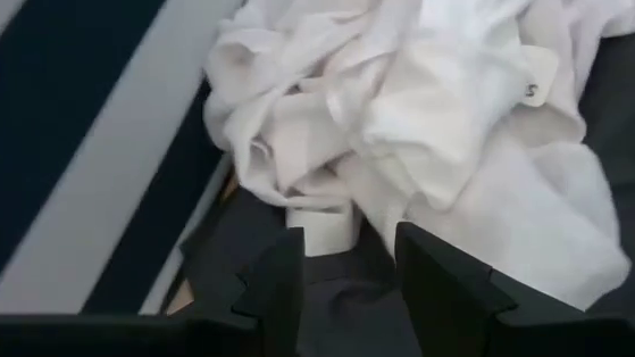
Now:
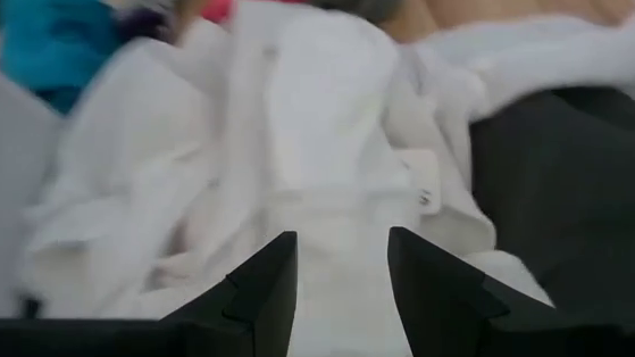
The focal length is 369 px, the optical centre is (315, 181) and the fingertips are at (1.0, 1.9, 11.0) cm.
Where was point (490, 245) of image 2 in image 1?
[576, 139]
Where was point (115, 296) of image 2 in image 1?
[262, 93]
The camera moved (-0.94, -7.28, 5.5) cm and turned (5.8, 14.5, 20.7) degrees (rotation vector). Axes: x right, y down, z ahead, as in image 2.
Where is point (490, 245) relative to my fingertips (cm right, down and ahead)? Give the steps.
In image 1: (576, 139)
Lens distortion: small
Without the rotation = (576, 139) rotated by (-5.8, -14.5, -20.7) degrees = (434, 117)
Parallax in y = 117 − 245 = -128 px
Pixels from centre = 117 − 181 = -64 px
Depth = (focal length × move down − pixels from centre × move ahead) / parallax = (369 × (-7.28) − (-64) × 5.5) / (-128) = (-2686.32 − (-352)) / (-128) = -2334.32 / (-128) = 18.2 cm
Right of the camera = (x − centre x) × depth / focal length = (490 − 315) × 18.2 / 369 = 8.6 cm
Down from the camera = (y − centre y) × depth / focal length = (245 − 181) × 18.2 / 369 = 3.2 cm
From the fingertips = (right, down, depth) − fingertips = (8.6, 3.2, 18.2) − (1.0, 1.9, 11.0) = (7.6, 1.3, 7.2) cm
Between the fingers? no
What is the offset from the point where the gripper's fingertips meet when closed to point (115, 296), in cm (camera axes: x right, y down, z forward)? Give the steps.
In image 1: (262, 93)
Lens distortion: small
Without the rotation = (262, 93) rotated by (-5.8, -14.5, -20.7) degrees = (141, 169)
Parallax in y = 169 − 296 = -127 px
Pixels from centre = 169 − 181 = -12 px
Depth = (focal length × move down − pixels from centre × move ahead) / parallax = (369 × (-7.28) − (-12) × 5.5) / (-127) = (-2686.32 − (-66)) / (-127) = -2620.32 / (-127) = 20.6 cm
Right of the camera ≈ -11.3 cm
Down from the camera ≈ 6.5 cm
From the fingertips = (right, down, depth) − fingertips = (-11.3, 6.5, 20.6) − (1.0, 1.9, 11.0) = (-12.3, 4.6, 9.6) cm
Between the fingers? no
